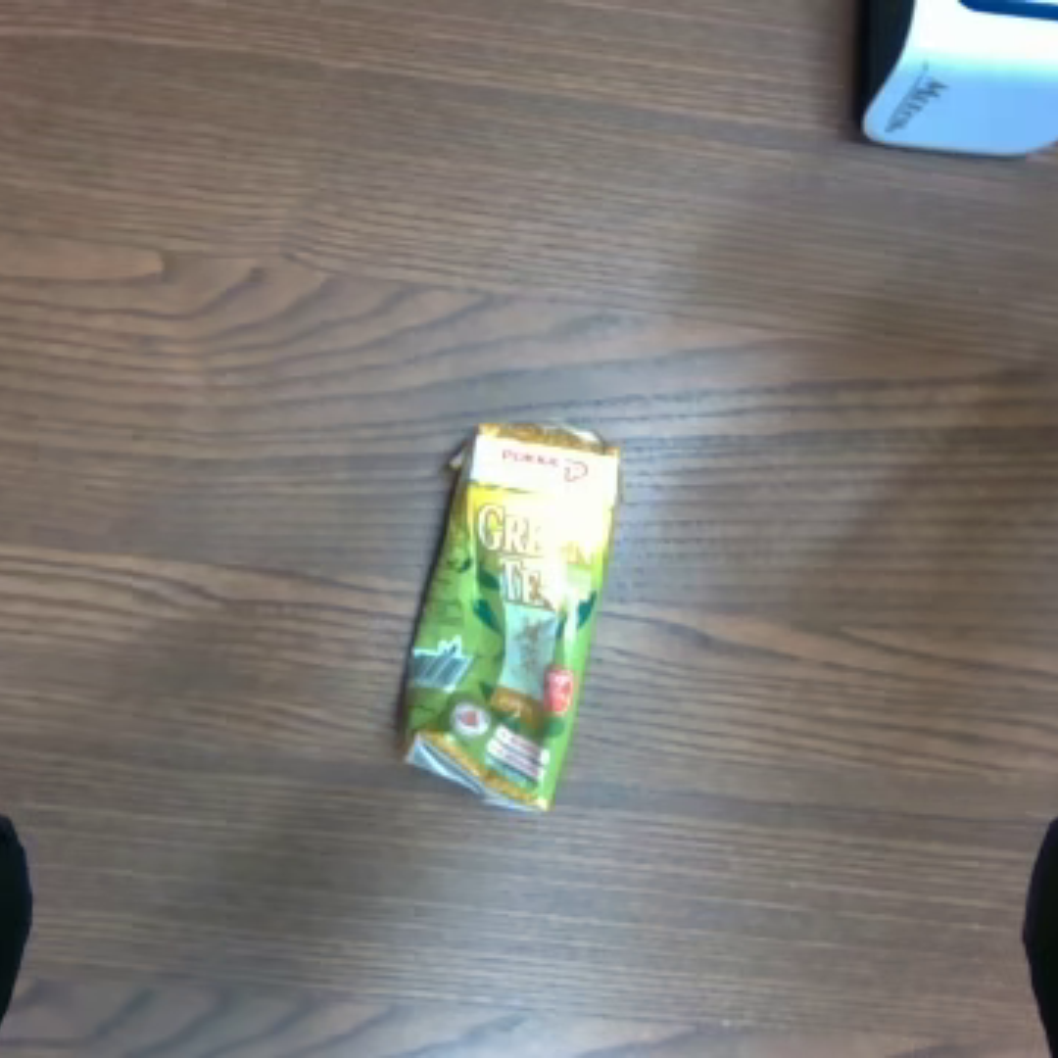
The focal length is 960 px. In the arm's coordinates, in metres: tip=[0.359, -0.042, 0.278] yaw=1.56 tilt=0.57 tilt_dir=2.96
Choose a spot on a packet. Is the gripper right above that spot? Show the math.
Packet: pixel (512, 601)
Spot straight below the gripper: (432, 697)
Offset right in the picture: about 0.028 m
Offset up in the picture: about 0.035 m
Picture right, in the arm's axes = (cos(yaw), sin(yaw)) = (cos(1.56), sin(1.56)) = (0.011, 1.000)
Picture up, in the arm's axes = (-sin(yaw), cos(yaw)) = (-1.000, 0.011)
Move = offset right * picture right + offset up * picture up = 0.028 * (0.011, 1.000) + 0.035 * (-1.000, 0.011) = (-0.035, 0.028) m
Goal = tip + move = (0.359, -0.042) + (-0.035, 0.028) = (0.324, -0.014) m
Distance to move = sqrt((-0.035)^2 + 0.028^2) = 0.045 m
Lined up (within 0.02 m)? 0.045 >= 0.02, so no
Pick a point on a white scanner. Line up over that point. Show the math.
White scanner: pixel (988, 72)
Spot straight below the gripper: (432, 697)
Offset right in the picture: about 0.208 m
Offset up in the picture: about 0.241 m
Picture right, in the arm's axes = (cos(yaw), sin(yaw)) = (cos(1.56), sin(1.56)) = (0.011, 1.000)
Picture up, in the arm's axes = (-sin(yaw), cos(yaw)) = (-1.000, 0.011)
Move = offset right * picture right + offset up * picture up = 0.208 * (0.011, 1.000) + 0.241 * (-1.000, 0.011) = (-0.239, 0.211) m
Goal = tip + move = (0.359, -0.042) + (-0.239, 0.211) = (0.120, 0.169) m
Distance to move = sqrt((-0.239)^2 + 0.211^2) = 0.319 m
Already lined up (within 0.02 m)? 0.319 >= 0.02, so no
